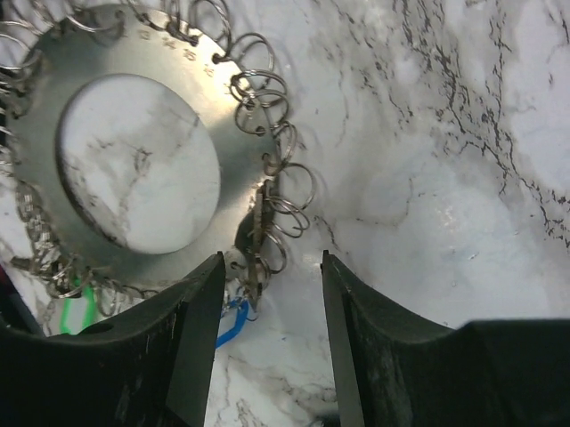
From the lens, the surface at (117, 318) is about 8.3 centimetres away.
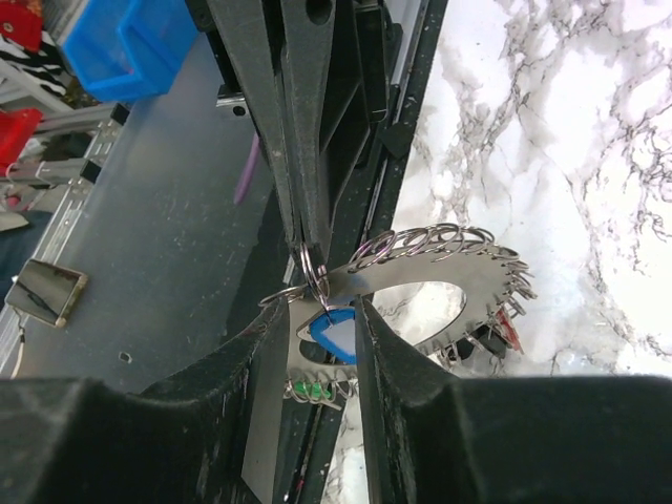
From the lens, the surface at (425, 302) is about 34.3 centimetres away.
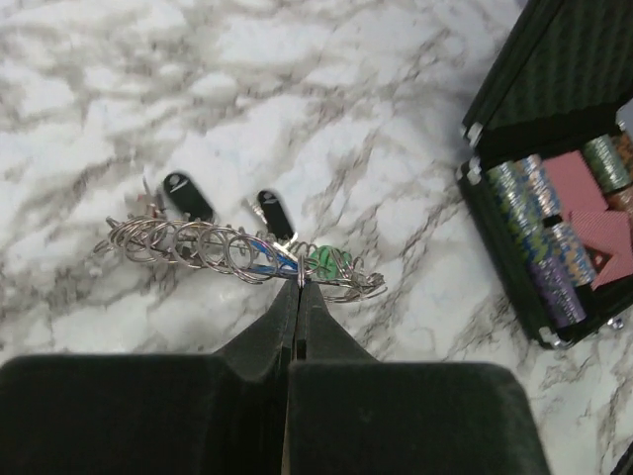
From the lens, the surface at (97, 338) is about 25.7 centimetres away.
